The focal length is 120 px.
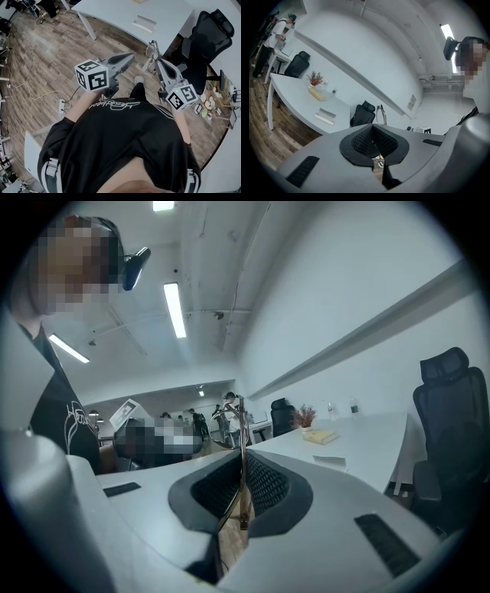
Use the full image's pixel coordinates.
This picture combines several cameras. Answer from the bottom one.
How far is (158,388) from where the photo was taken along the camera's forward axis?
2795mm

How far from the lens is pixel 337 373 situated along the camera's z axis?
1.00 m

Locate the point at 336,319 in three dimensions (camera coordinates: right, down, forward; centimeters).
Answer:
(80.2, -66.5, 75.4)

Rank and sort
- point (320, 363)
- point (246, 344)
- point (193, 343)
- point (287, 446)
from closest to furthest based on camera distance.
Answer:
1. point (287, 446)
2. point (320, 363)
3. point (246, 344)
4. point (193, 343)

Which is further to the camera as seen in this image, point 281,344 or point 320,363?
point 281,344

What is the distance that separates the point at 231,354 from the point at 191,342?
1.28 metres

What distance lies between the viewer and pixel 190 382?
309.6 centimetres

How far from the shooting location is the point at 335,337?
0.82 meters

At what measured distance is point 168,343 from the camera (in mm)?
2713

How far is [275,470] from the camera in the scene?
0.07 m

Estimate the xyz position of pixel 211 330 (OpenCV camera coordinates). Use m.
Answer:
(-0.871, -1.646, 2.699)

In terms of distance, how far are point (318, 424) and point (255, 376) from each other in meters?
1.73

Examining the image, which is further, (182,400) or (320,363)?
(182,400)

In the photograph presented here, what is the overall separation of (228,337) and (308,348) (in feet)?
7.78

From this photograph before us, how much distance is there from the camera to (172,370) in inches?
118.24

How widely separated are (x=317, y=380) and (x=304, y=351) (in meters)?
0.38

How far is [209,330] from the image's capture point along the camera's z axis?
2687 millimetres

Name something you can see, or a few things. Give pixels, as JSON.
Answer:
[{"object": "glasses", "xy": [242, 431]}]
